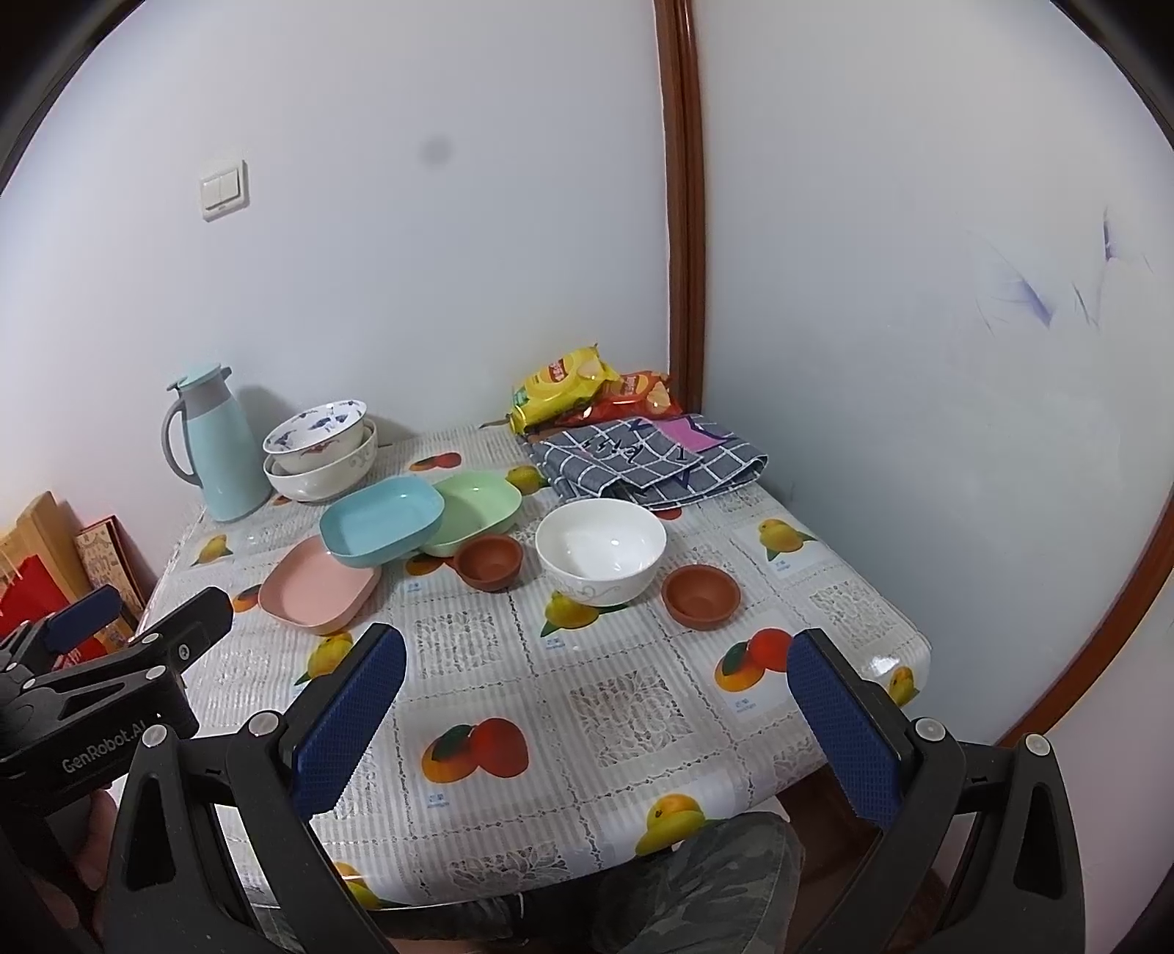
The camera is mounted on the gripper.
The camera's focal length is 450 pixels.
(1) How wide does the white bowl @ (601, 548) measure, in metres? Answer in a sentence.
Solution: The white bowl @ (601, 548) has a width of 0.117 m.
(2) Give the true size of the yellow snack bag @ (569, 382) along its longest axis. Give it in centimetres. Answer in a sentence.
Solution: The longest measurement of the yellow snack bag @ (569, 382) is around 16.8 cm.
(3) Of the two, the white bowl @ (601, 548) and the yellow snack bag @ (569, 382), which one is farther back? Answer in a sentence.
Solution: Of the white bowl @ (601, 548) and the yellow snack bag @ (569, 382), the one sitting further away is the yellow snack bag.
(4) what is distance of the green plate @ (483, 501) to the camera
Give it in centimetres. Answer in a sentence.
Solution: Measured from the camera, the green plate @ (483, 501) is 57.2 cm away.
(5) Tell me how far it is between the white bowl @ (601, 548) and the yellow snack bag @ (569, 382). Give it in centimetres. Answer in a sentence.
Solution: Taking depth into account, the white bowl @ (601, 548) and the yellow snack bag @ (569, 382) are 31.6 cm apart.
